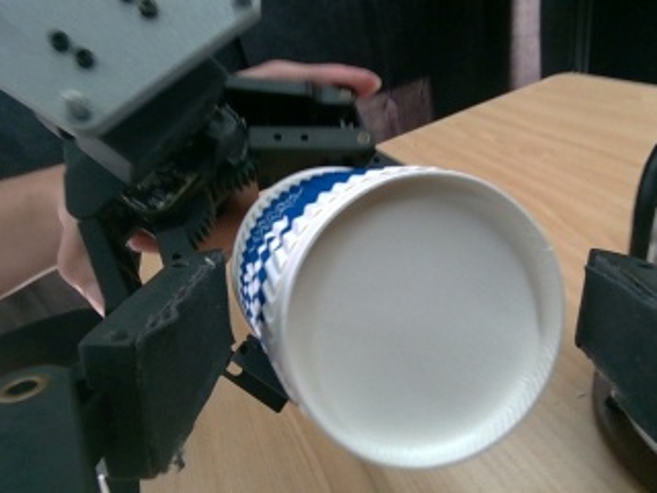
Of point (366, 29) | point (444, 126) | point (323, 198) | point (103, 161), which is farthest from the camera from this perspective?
point (366, 29)

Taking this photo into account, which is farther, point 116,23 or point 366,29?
point 366,29

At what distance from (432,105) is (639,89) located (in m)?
0.95

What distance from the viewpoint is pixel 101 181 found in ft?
0.50

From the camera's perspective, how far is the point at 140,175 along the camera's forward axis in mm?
147

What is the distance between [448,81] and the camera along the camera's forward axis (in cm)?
138.1

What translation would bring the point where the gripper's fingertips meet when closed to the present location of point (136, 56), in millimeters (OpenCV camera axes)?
(-66, -55, 6)

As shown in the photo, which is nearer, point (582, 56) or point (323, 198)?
point (323, 198)

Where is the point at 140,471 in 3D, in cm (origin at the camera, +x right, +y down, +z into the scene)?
(-2.7, 3.3, 6.8)

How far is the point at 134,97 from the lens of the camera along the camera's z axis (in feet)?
0.38

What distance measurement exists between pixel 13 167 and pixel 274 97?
42.43 inches

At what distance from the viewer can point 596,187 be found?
35.2 centimetres

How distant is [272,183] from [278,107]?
0.099ft

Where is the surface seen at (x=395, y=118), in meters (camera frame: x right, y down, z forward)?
(0.208, -0.396, 1.366)

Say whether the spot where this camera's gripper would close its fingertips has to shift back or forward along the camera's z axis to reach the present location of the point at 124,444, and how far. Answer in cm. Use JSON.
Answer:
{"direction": "back", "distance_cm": 4.4}

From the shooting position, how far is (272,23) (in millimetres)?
1145

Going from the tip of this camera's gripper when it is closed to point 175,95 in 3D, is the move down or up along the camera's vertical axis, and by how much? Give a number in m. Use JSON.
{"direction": "up", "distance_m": 0.053}

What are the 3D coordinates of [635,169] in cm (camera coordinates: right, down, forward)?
(26.2, -6.6, 35.9)

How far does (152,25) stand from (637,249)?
0.16m

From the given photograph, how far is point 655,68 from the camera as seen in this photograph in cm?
120.7

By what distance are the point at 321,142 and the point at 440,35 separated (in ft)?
4.33

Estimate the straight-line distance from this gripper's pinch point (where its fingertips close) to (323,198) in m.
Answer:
0.03

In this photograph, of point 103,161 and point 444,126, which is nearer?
point 103,161

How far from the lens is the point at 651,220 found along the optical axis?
0.451ft

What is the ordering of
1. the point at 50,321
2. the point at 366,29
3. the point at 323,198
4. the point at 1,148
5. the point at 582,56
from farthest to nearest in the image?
the point at 582,56, the point at 366,29, the point at 1,148, the point at 50,321, the point at 323,198

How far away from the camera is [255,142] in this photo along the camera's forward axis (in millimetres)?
167
